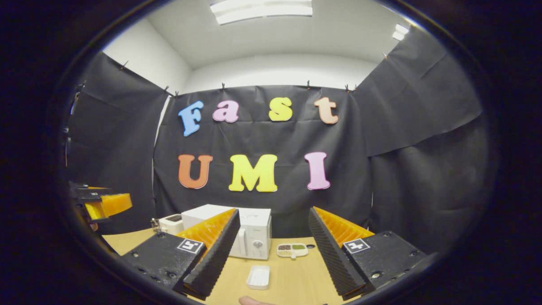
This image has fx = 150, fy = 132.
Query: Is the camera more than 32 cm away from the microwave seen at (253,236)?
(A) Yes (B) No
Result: A
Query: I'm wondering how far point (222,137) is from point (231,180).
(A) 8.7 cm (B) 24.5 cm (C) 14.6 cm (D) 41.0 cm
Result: D
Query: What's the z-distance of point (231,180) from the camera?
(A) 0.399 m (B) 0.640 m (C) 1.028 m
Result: C
